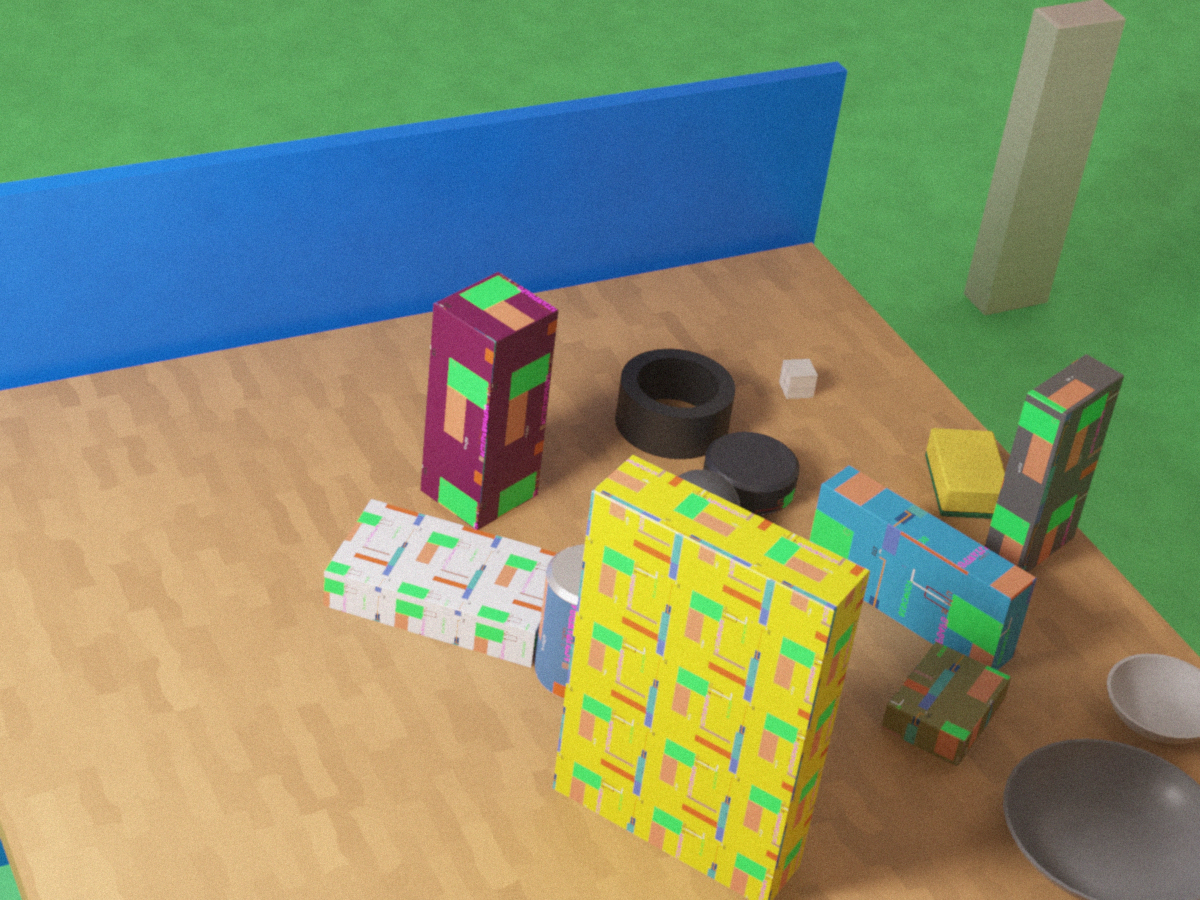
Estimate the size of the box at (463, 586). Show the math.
True span: about 17.5 cm
Opposite edges: (338, 550), (541, 609)
Span in the image = sqrt((541 - 338)^2 + (609 - 550)^2) = 211 px
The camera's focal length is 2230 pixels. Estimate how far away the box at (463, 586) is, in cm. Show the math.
Depth = focal length * true span / span in the image = 2230 * 17.5 / 211 = 185.0 cm
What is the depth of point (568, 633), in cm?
173.1
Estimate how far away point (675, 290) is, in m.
2.254
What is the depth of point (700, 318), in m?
2.219
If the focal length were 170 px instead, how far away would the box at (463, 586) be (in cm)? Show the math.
Depth = focal length * true span / span in the image = 170 * 17.5 / 211 = 14.1 cm
